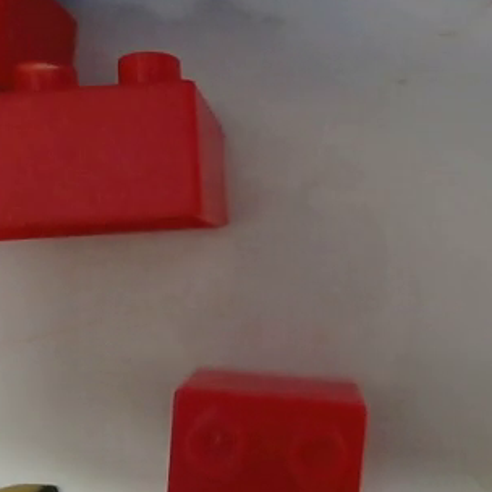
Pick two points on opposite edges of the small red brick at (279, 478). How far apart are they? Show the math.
True size: about 3.0 cm
Edges: (169, 467), (359, 486)
Size in pixels = sqrt((359 - 169)^2 + (486 - 467)^2) = 191 px
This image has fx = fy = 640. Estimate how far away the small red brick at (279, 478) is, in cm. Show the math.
Depth = focal length * true size / size in pixels = 640 * 3.0 / 191 = 10.1 cm
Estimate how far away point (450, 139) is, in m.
0.119
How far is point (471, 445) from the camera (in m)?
0.121
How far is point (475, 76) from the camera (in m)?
0.118
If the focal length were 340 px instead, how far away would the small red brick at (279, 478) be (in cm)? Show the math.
Depth = focal length * true size / size in pixels = 340 * 3.0 / 191 = 5.3 cm
